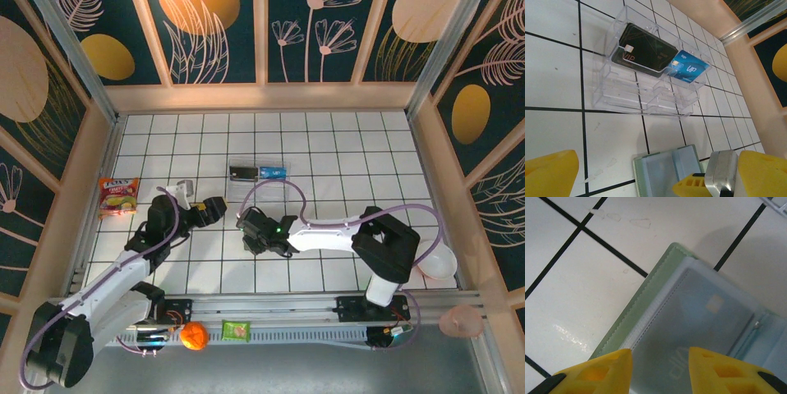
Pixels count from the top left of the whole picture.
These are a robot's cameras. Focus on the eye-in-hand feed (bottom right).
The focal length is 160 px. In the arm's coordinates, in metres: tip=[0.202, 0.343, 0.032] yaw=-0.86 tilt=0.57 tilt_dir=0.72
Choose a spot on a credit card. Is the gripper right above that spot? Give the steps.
Credit card: pixel (705, 328)
Spot straight below the gripper: (659, 354)
Offset right in the picture ~ 0.029 m
Offset up in the picture ~ 0.015 m
Picture right, in the arm's axes = (cos(yaw), sin(yaw)) = (cos(-0.86), sin(-0.86)) = (0.652, -0.758)
Picture up, in the arm's axes = (-sin(yaw), cos(yaw)) = (0.758, 0.652)
Move = offset right * picture right + offset up * picture up = 0.029 * (0.652, -0.758) + 0.015 * (0.758, 0.652) = (0.030, -0.012) m
Goal = tip + move = (0.202, 0.343) + (0.030, -0.012) = (0.232, 0.331) m
Length of the move = sqrt(0.030**2 + (-0.012)**2) = 0.032 m
Lined up (within 0.02 m)? 0.032 >= 0.02, so no
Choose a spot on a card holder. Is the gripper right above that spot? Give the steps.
Card holder: pixel (647, 308)
Spot straight below the gripper: (659, 354)
Offset right in the picture ~ -0.008 m
Offset up in the picture ~ 0.029 m
Picture right, in the arm's axes = (cos(yaw), sin(yaw)) = (cos(-0.86), sin(-0.86)) = (0.652, -0.758)
Picture up, in the arm's axes = (-sin(yaw), cos(yaw)) = (0.758, 0.652)
Move = offset right * picture right + offset up * picture up = -0.008 * (0.652, -0.758) + 0.029 * (0.758, 0.652) = (0.017, 0.025) m
Goal = tip + move = (0.202, 0.343) + (0.017, 0.025) = (0.219, 0.368) m
Length of the move = sqrt(0.017**2 + 0.025**2) = 0.030 m
Lined up (within 0.02 m)? 0.030 >= 0.02, so no
